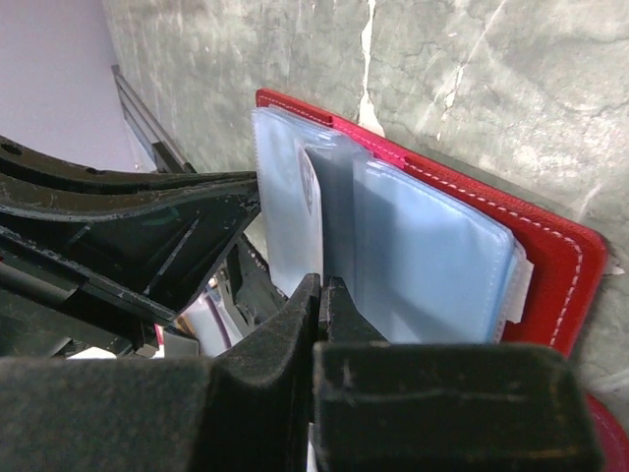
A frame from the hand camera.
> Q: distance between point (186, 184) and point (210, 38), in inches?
Approximately 3.5in.
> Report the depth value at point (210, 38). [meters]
The depth is 0.239m.
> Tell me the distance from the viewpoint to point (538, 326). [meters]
The camera is 0.098m from point (538, 326).
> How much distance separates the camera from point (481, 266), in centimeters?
Its depth is about 10.0cm.
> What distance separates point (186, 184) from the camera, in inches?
Depth: 8.3in.
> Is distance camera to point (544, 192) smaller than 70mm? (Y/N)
N
